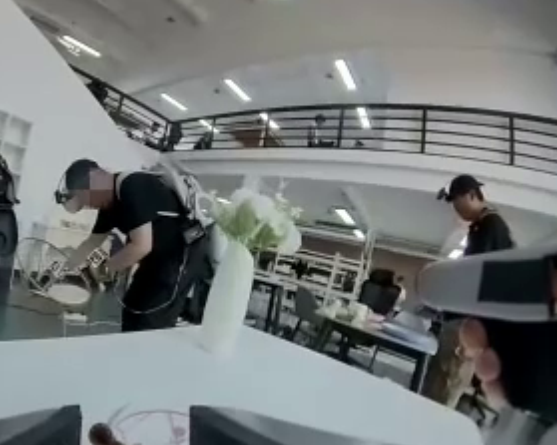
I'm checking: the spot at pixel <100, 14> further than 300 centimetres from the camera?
Yes.
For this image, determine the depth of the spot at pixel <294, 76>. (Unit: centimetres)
835.8 centimetres.
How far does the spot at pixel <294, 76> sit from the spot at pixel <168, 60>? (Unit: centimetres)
358.2 centimetres.
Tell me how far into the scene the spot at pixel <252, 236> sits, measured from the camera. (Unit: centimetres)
55.8 centimetres.
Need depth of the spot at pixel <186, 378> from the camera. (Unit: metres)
0.408 metres.
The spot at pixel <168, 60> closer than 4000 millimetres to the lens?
No.
